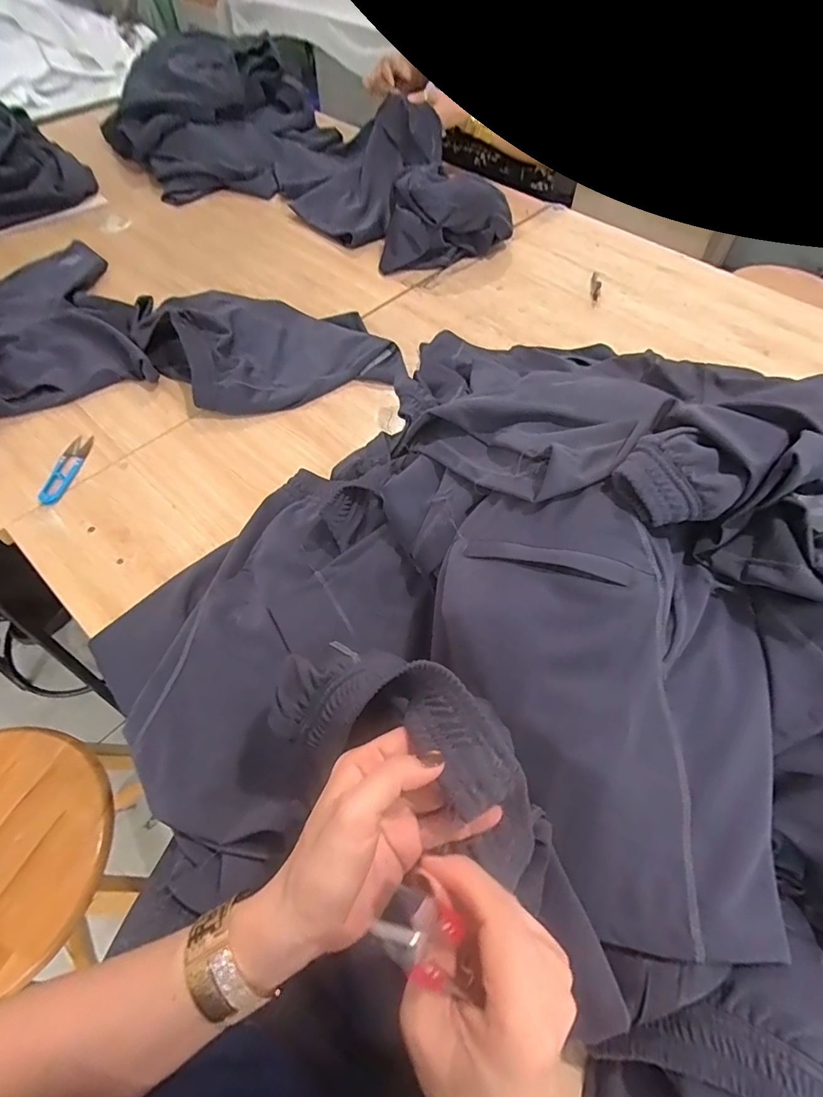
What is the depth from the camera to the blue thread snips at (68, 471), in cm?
65.9
